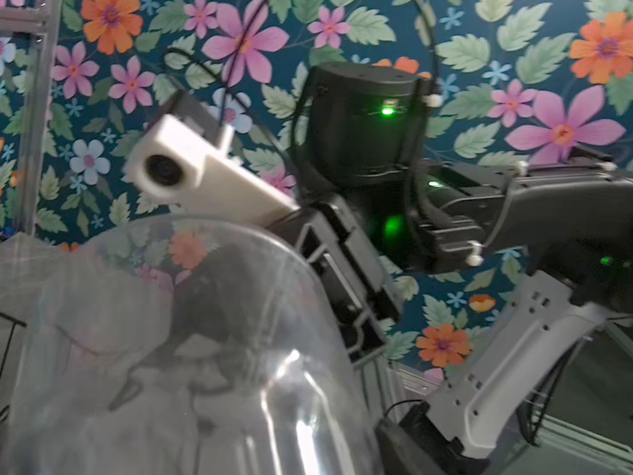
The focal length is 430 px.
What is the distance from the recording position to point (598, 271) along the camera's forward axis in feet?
1.483

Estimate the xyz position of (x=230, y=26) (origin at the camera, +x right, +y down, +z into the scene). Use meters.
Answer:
(-0.147, -0.339, 0.699)

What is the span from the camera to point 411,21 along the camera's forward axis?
707 millimetres

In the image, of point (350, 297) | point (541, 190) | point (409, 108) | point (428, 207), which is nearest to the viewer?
point (350, 297)

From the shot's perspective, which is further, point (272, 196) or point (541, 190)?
point (541, 190)

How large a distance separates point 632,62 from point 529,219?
51.5cm

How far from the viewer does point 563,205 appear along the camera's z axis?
386 millimetres

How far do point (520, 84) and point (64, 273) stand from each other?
779mm

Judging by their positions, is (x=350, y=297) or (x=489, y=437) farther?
(x=489, y=437)

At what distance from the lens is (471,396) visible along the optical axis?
1.664 ft

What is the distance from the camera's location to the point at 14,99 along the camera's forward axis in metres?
0.663

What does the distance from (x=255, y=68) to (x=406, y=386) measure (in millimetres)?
613

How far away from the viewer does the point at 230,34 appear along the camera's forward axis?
70.3cm

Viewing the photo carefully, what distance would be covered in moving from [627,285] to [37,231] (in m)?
0.938

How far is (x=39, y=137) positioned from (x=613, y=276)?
863mm

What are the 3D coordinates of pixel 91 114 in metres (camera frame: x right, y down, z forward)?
(-0.436, -0.224, 0.744)

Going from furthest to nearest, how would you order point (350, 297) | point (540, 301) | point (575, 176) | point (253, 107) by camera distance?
1. point (253, 107)
2. point (540, 301)
3. point (575, 176)
4. point (350, 297)

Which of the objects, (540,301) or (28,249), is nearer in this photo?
(540,301)

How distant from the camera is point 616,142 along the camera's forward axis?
779 millimetres

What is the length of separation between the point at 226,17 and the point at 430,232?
1.890ft

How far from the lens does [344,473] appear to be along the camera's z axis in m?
0.082

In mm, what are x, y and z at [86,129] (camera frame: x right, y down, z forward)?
(-451, -199, 753)

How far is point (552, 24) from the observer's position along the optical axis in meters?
0.714
